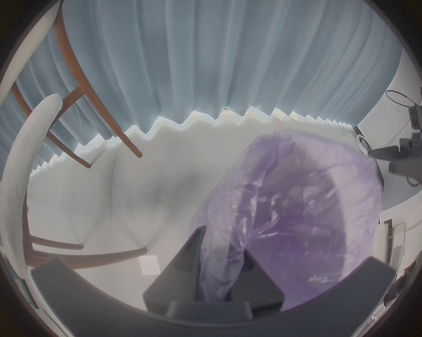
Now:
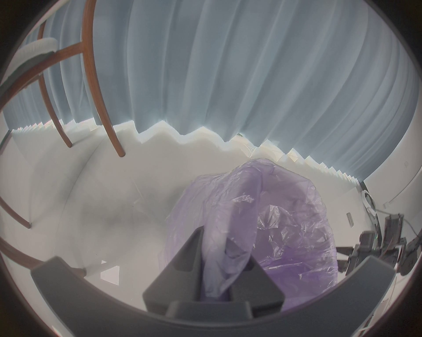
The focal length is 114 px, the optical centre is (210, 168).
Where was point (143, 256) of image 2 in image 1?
[183, 216]
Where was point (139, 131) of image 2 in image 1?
[145, 132]
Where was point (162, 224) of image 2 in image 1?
[189, 191]
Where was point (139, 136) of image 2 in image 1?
[146, 135]
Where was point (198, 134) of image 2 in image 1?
[192, 118]
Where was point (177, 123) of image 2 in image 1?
[173, 116]
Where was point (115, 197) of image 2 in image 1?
[149, 186]
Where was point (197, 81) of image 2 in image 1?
[180, 79]
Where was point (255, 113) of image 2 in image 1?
[234, 89]
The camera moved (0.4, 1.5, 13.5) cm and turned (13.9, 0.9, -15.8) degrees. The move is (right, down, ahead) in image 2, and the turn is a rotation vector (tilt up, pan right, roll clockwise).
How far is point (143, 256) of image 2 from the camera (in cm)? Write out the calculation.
Same point in image 1: (183, 216)
Lens distortion: too large to triangulate
Depth ≈ 22.1 cm
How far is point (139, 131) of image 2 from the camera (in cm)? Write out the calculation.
Same point in image 1: (145, 132)
Lens distortion: too large to triangulate
Depth ≈ 44.0 cm
